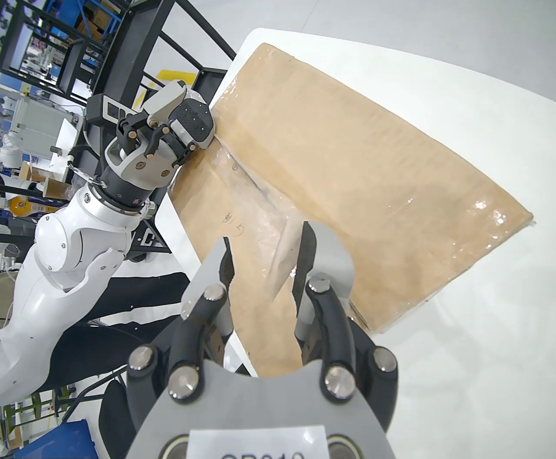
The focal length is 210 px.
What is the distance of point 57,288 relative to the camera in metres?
0.269

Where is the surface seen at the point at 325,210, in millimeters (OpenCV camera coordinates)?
(49, -19, 186)

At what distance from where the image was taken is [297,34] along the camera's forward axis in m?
0.421

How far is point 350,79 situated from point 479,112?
8.01 inches

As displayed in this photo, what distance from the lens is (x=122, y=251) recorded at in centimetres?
31.7

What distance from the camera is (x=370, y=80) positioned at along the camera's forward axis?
330mm

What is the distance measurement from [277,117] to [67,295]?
14.02 inches

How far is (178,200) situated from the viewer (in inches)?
11.82

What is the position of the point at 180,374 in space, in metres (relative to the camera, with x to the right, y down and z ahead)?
(-0.027, 0.042, 0.062)

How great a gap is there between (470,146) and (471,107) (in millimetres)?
56

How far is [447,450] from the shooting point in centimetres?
22.7

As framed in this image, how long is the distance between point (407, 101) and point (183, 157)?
1.112 ft

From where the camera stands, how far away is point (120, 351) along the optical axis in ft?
2.169

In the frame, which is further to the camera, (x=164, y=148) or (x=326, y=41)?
(x=326, y=41)

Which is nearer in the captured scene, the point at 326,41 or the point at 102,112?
the point at 102,112

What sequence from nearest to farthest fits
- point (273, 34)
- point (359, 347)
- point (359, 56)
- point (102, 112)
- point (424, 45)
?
1. point (359, 347)
2. point (102, 112)
3. point (359, 56)
4. point (273, 34)
5. point (424, 45)

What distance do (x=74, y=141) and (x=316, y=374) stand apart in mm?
1936

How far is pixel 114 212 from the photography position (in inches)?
10.10

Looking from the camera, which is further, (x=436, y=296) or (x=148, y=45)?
(x=148, y=45)

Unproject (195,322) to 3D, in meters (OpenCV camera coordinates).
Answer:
(-0.026, 0.031, 0.073)

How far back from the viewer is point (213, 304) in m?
0.078

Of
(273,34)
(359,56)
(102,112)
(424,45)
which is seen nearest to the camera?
(102,112)

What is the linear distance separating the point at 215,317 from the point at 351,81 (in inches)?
17.10
